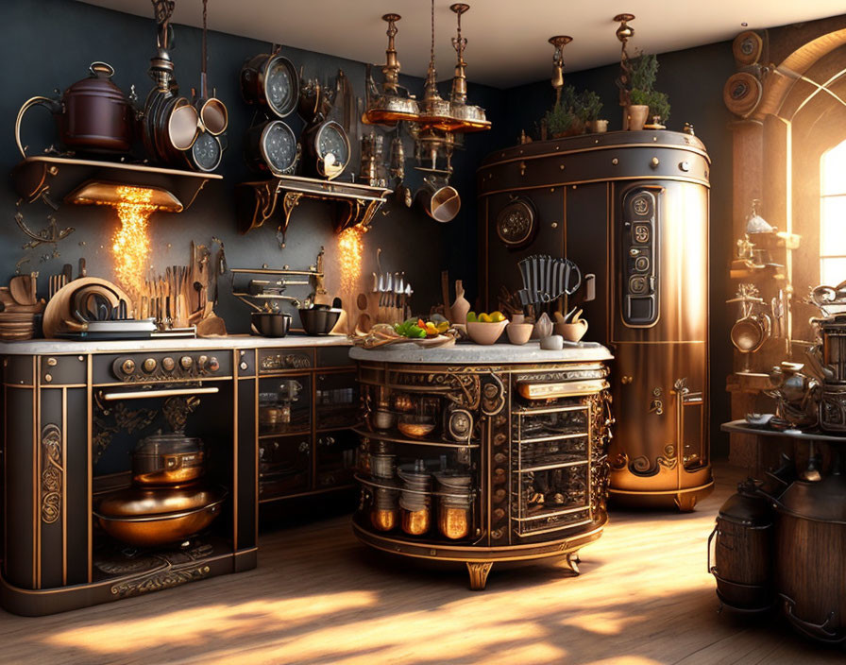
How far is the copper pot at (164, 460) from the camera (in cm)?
401.2
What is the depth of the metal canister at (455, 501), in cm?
376.0
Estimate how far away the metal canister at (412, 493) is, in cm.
382.6
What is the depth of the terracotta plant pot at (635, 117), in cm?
527.0
